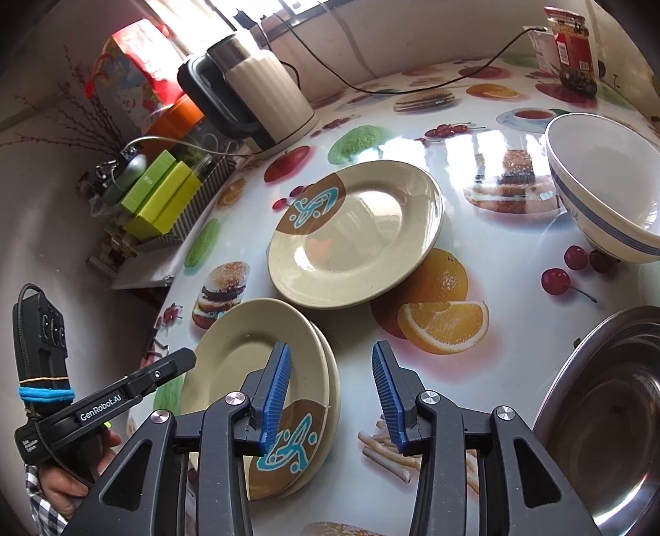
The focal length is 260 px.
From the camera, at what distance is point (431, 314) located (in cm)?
14.4

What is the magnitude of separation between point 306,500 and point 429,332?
0.426ft

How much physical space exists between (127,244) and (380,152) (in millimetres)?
765

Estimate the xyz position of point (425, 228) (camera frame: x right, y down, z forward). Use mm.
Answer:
(61, -26, 158)

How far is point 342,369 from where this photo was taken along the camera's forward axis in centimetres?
15.2

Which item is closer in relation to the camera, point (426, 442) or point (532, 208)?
point (426, 442)

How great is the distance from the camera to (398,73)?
42.3 centimetres

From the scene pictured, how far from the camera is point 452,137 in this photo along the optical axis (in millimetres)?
222

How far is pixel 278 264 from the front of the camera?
0.690 feet

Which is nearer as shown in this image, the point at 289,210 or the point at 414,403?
the point at 414,403

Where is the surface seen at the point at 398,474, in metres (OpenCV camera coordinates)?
(0.036, 0.107, 0.100)

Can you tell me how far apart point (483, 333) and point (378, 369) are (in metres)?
0.070

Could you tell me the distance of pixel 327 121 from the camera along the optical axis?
402 millimetres

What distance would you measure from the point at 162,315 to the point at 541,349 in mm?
429

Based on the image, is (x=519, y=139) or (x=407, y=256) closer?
(x=407, y=256)

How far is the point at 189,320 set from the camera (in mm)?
275

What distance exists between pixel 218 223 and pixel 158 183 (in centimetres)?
22.2

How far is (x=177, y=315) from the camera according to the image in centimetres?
29.8

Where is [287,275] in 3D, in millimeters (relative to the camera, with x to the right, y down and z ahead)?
(-33, 5, 199)

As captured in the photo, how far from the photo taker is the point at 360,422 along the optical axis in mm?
127

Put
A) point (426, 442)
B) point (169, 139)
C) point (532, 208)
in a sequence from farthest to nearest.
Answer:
point (169, 139)
point (532, 208)
point (426, 442)

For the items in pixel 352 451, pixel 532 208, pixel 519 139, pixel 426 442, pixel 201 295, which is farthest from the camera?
pixel 201 295

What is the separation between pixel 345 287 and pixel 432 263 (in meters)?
0.060
